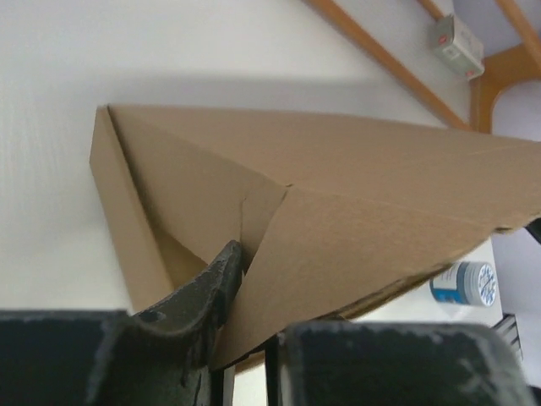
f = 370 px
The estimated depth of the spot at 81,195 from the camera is 26.7 cm.
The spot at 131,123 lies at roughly 21.6 cm from the camera.
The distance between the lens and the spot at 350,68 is 47.9 cm.
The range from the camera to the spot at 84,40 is 27.7 cm.
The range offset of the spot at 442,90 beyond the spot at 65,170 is 36.5 cm.
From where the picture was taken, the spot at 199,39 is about 34.1 cm away.
